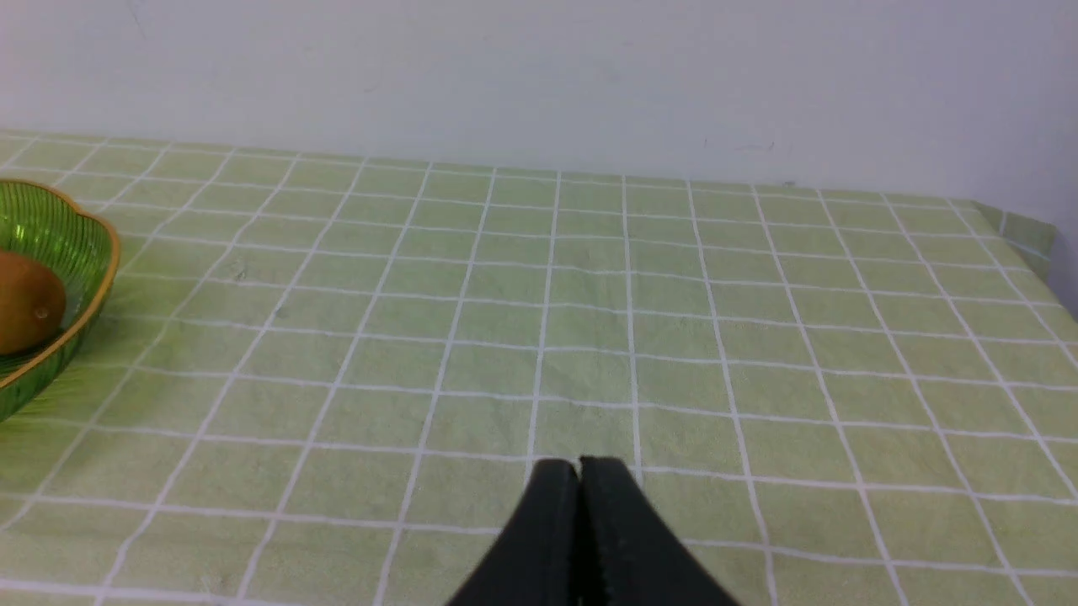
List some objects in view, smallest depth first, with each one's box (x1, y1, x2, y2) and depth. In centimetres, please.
brown round object: [0, 251, 67, 355], 33.5 cm
green bowl: [0, 180, 120, 422], 39.6 cm

